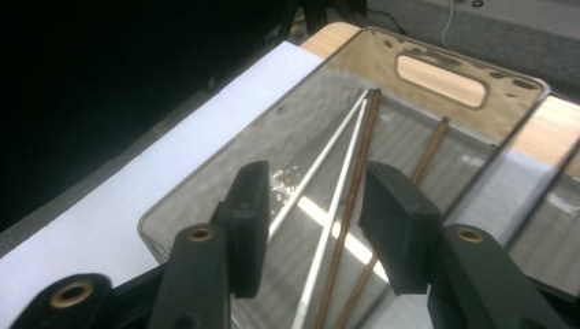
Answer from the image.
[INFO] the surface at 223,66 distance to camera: 140.1 cm.
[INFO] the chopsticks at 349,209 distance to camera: 25.6 cm.
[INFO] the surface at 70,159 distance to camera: 111.5 cm.
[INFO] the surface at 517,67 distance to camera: 115.3 cm.
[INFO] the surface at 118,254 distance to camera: 29.1 cm.
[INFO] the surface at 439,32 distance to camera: 135.7 cm.
